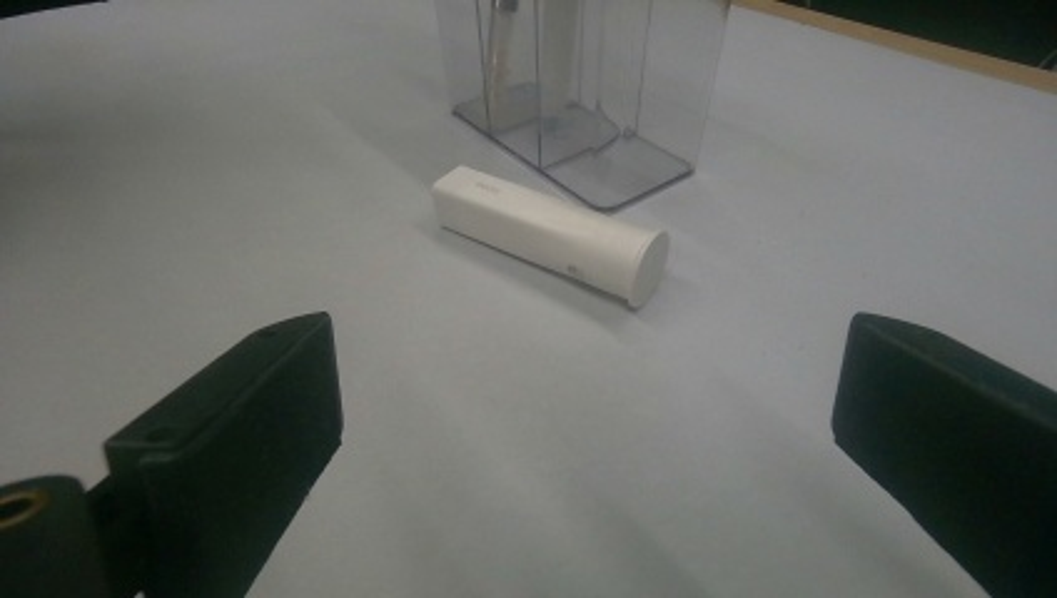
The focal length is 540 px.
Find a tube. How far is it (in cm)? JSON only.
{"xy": [549, 230], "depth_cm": 18.2}
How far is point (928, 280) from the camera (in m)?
0.191
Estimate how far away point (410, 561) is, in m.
0.125
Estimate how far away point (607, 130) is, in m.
0.197
